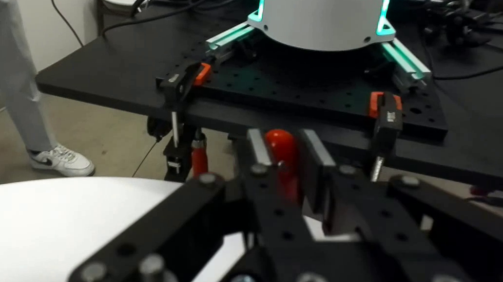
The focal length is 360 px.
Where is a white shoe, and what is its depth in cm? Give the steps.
Pixel: (63, 159)
Endpoints: (58, 172), (65, 146)
Size in the image = √((65 − 58)² + (172 − 146)²) = 27 px
Actual size ≈ 10.8 cm
Depth = focal length × actual size ÷ size in the image = 360 × 10.8 ÷ 27 = 144.0 cm
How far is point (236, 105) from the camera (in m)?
0.388
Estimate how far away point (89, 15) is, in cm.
203.4
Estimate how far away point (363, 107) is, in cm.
36.1
